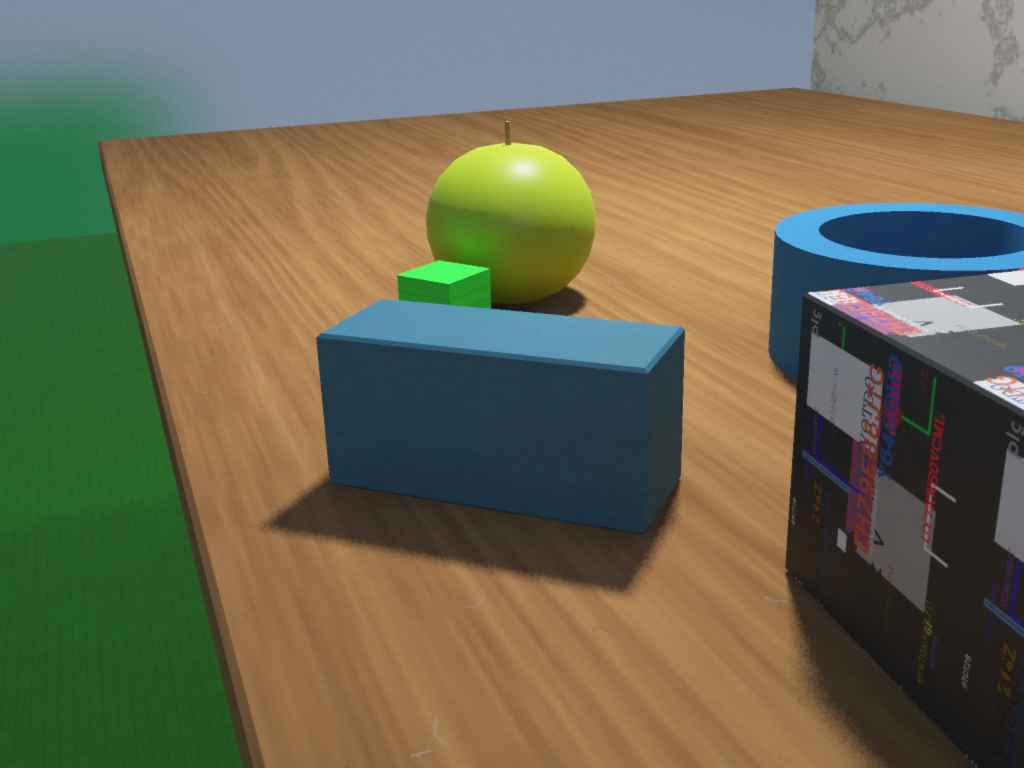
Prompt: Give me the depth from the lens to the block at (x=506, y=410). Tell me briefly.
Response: About 0.304 metres.

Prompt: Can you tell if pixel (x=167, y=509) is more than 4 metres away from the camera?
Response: No

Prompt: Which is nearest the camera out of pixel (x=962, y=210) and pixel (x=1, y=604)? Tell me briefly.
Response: Pixel (x=962, y=210), I think.

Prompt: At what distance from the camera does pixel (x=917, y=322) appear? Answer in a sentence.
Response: The depth is 0.233 metres.

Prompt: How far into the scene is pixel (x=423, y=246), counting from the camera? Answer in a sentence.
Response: It's about 0.618 metres away.

